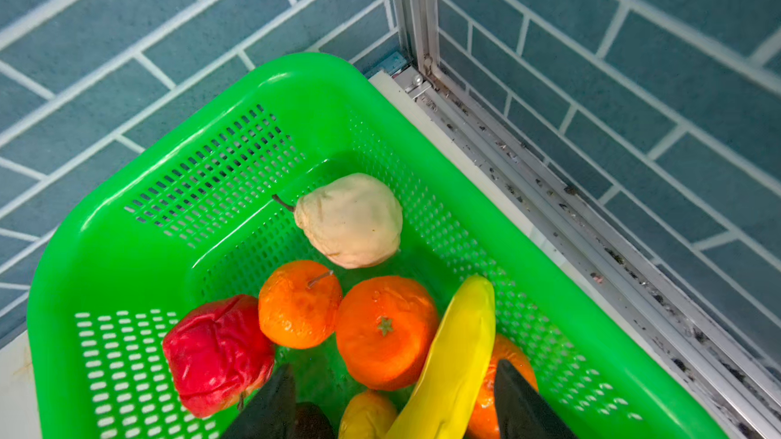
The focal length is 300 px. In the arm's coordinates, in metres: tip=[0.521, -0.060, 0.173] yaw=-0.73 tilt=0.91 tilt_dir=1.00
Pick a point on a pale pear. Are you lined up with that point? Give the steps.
Pale pear: pixel (352, 221)
Where the gripper would land, going straight down: (420, 363)
Error right in the picture ≈ -0.041 m
Error up in the picture ≈ 0.082 m
Picture right, in the arm's axes = (cos(yaw), sin(yaw)) = (cos(-0.73), sin(-0.73)) = (0.745, -0.667)
Picture up, in the arm's axes = (-sin(yaw), cos(yaw)) = (0.667, 0.745)
Move = error right × picture right + error up × picture up = -0.041 × (0.745, -0.667) + 0.082 × (0.667, 0.745) = (0.024, 0.088) m
Goal = tip + move = (0.521, -0.060) + (0.024, 0.088) = (0.545, 0.028) m
Distance to move = √(0.024² + 0.088²) = 0.091 m
Lined up (within 0.02 m)? 0.091 ≥ 0.02, so no
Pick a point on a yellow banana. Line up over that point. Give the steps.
Yellow banana: pixel (455, 365)
Where the gripper would land, going straight down: (420, 363)
Error right in the picture ≈ 0.021 m
Error up in the picture ≈ 0.000 m
Picture right, in the arm's axes = (cos(yaw), sin(yaw)) = (cos(-0.73), sin(-0.73)) = (0.745, -0.667)
Picture up, in the arm's axes = (-sin(yaw), cos(yaw)) = (0.667, 0.745)
Move = error right × picture right + error up × picture up = 0.021 × (0.745, -0.667) + 0.000 × (0.667, 0.745) = (0.016, -0.014) m
Goal = tip + move = (0.521, -0.060) + (0.016, -0.014) = (0.537, -0.074) m
Distance to move = √(0.016² + (-0.014)²) = 0.021 m
Lined up to begin with (within 0.02 m)? 0.021 ≥ 0.02, so no
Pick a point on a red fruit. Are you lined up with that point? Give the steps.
Red fruit: pixel (217, 355)
Where the gripper would land, going straight down: (420, 363)
Error right in the picture ≈ -0.130 m
Error up in the picture ≈ 0.004 m
Picture right, in the arm's axes = (cos(yaw), sin(yaw)) = (cos(-0.73), sin(-0.73)) = (0.745, -0.667)
Picture up, in the arm's axes = (-sin(yaw), cos(yaw)) = (0.667, 0.745)
Move = error right × picture right + error up × picture up = -0.130 × (0.745, -0.667) + 0.004 × (0.667, 0.745) = (-0.094, 0.090) m
Goal = tip + move = (0.521, -0.060) + (-0.094, 0.090) = (0.427, 0.030) m
Distance to move = √((-0.094)² + 0.090²) = 0.130 m
Lined up (within 0.02 m)? 0.130 ≥ 0.02, so no
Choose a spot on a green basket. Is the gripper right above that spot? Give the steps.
Green basket: pixel (82, 239)
Where the gripper would land, going straight down: (420, 363)
Error right in the picture ≈ -0.234 m
Error up in the picture ≈ 0.076 m
Picture right, in the arm's axes = (cos(yaw), sin(yaw)) = (cos(-0.73), sin(-0.73)) = (0.745, -0.667)
Picture up, in the arm's axes = (-sin(yaw), cos(yaw)) = (0.667, 0.745)
Move = error right × picture right + error up × picture up = -0.234 × (0.745, -0.667) + 0.076 × (0.667, 0.745) = (-0.124, 0.213) m
Goal = tip + move = (0.521, -0.060) + (-0.124, 0.213) = (0.397, 0.153) m
Distance to move = √((-0.124)² + 0.213²) = 0.246 m
Lined up (within 0.02 m)? 0.246 ≥ 0.02, so no
